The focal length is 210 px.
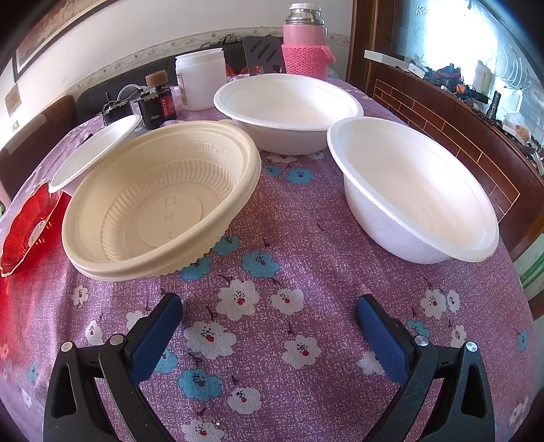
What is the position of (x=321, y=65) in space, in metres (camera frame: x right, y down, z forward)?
(0.082, -0.260, 0.235)

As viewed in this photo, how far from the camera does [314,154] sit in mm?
205

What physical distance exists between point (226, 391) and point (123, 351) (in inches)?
2.25

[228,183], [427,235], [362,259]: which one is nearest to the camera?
[427,235]

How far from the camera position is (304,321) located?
10.8 cm

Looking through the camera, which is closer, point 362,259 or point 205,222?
point 205,222

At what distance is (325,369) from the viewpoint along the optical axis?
0.091 m

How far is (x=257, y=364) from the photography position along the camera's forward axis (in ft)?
0.311

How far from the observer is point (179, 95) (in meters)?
0.360

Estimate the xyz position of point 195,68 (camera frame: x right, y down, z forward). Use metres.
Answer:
(-0.115, -0.261, 0.236)

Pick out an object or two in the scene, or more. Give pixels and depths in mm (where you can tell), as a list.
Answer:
- black stand (264, 56): 217 mm
- white jar (201, 78): 253 mm
- cream bowl (163, 201): 162 mm
- brick-patterned wooden ledge (442, 112)
- pink knit-covered flask (306, 41)

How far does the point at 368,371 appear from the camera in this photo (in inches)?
3.46

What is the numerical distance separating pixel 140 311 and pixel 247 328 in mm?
70

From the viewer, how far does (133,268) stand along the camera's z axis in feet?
0.240

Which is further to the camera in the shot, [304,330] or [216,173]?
[216,173]

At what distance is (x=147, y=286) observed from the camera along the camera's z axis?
0.119m

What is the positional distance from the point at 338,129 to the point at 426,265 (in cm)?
12.4

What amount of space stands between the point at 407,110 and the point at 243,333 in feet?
3.631
